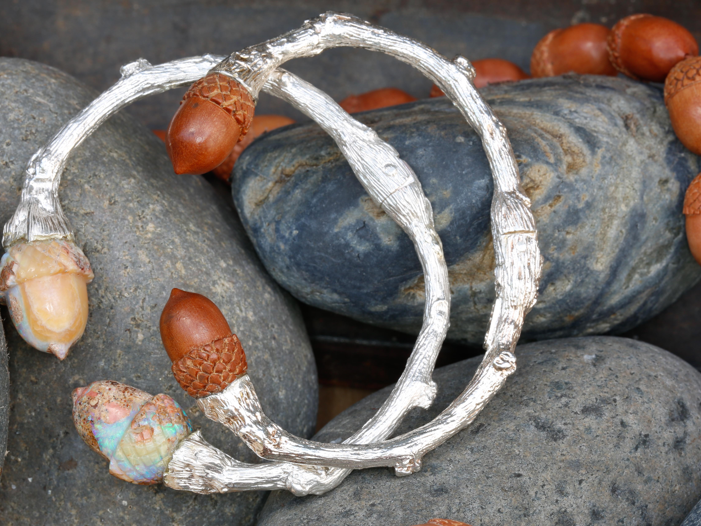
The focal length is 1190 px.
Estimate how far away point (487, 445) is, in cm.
18.1
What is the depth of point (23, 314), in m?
0.173
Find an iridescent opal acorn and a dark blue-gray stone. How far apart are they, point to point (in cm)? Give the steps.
Iridescent opal acorn: pixel (46, 292), depth ≈ 17.2 cm
Dark blue-gray stone: pixel (563, 175), depth ≈ 19.2 cm
Difference across the image ≈ 8.1 cm
Depth difference = 19.2 - 17.2 = 2.0 cm
Straight-line distance = sqrt(difference across the image^2 + depth difference^2) = sqrt(8.1^2 + 2.0^2) = 8.3 cm
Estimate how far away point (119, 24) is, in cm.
24.8
